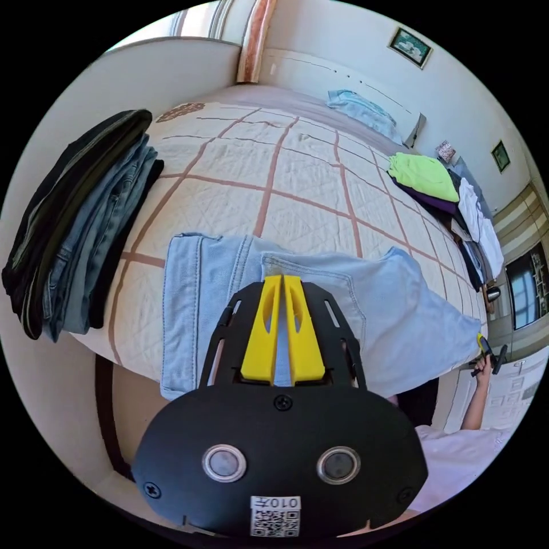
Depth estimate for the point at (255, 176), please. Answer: Around 33.1cm
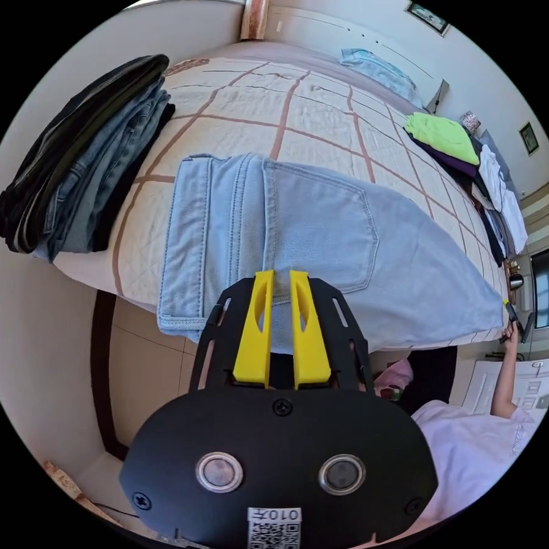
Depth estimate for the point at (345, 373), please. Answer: Around 6.1cm
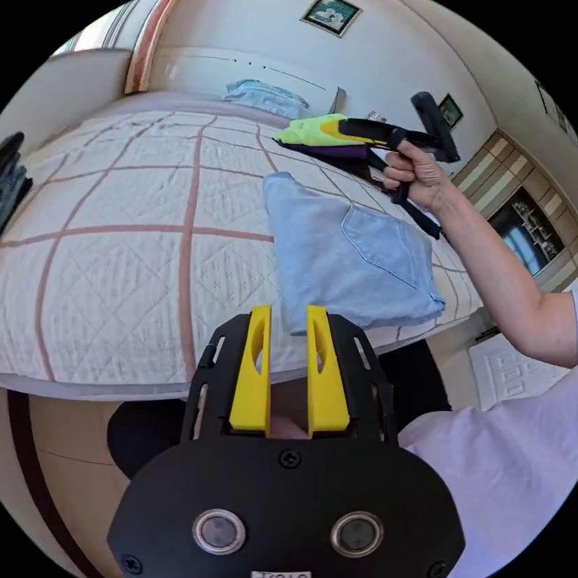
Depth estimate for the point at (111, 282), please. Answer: Around 17.3cm
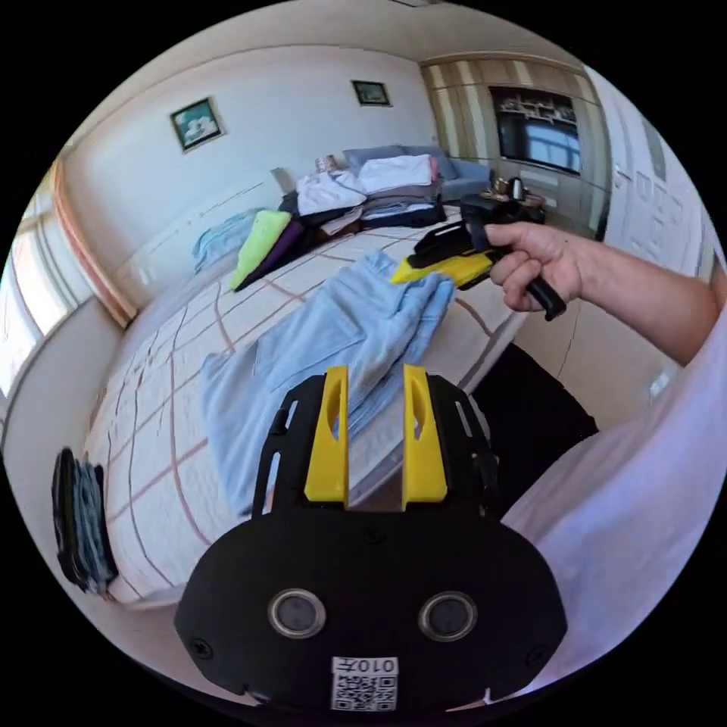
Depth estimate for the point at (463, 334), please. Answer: Around 40.4cm
